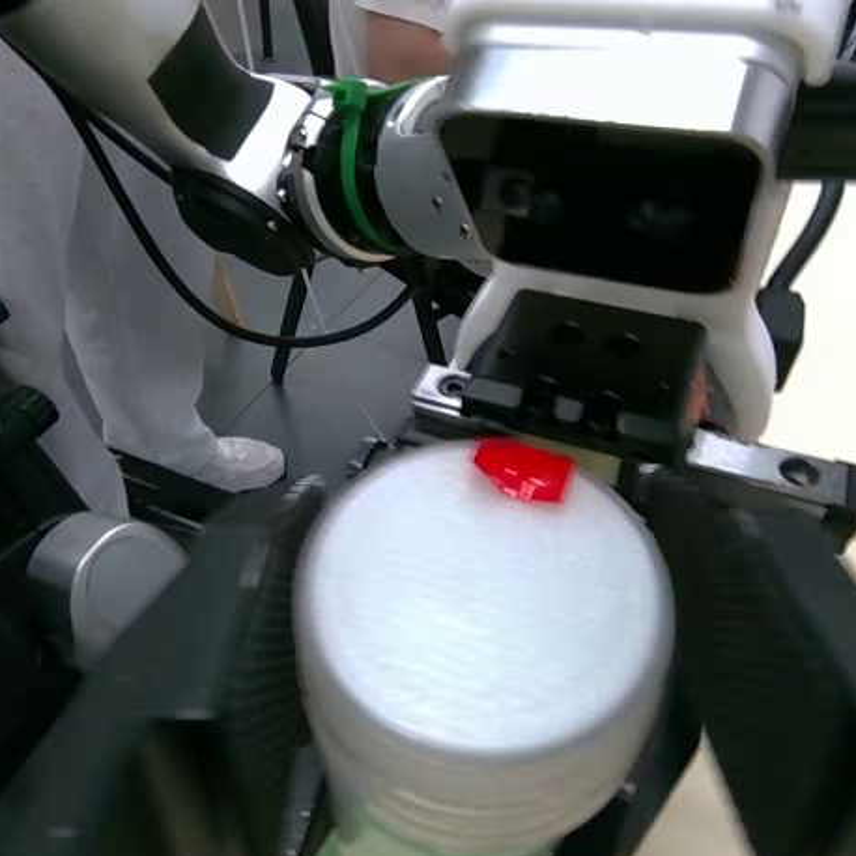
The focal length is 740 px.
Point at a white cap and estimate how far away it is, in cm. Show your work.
Position in the image: (486, 630)
Edges: (485, 475), (485, 851)
Span in the image = 851 − 475 = 376 px
Real span ≈ 4.1 cm
Distance from the camera = focal length × real span ÷ span in the image = 740 × 4.1 ÷ 376 = 8.1 cm
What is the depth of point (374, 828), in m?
0.082
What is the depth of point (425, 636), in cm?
7.5
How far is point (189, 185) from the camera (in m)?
0.295
